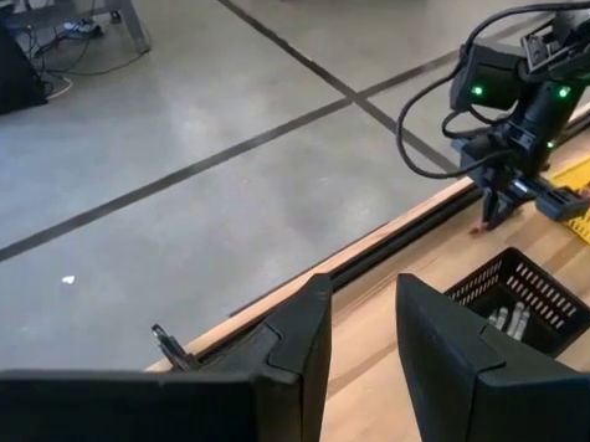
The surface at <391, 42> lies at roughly 2.65 m from the camera.
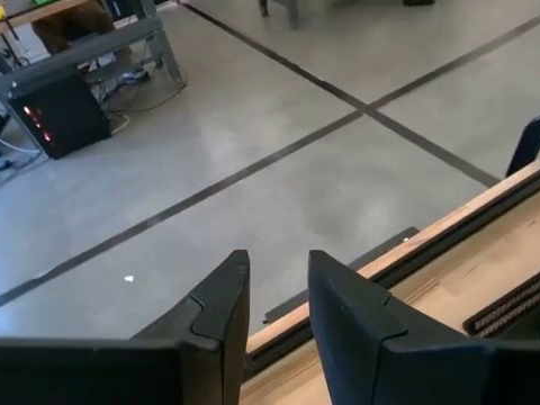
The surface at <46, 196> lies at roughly 2.25 m from the camera.
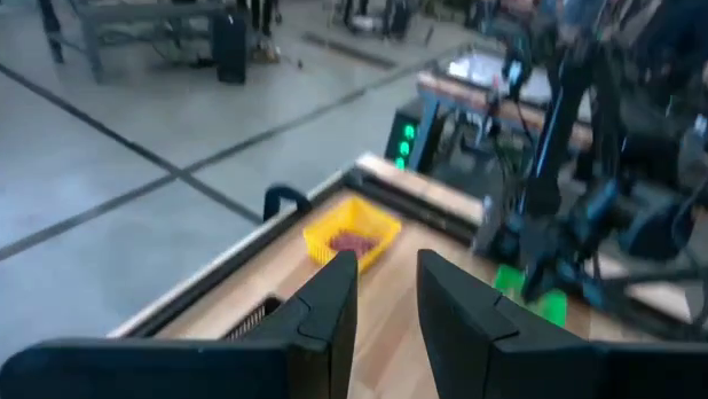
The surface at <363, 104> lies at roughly 3.61 m from the camera.
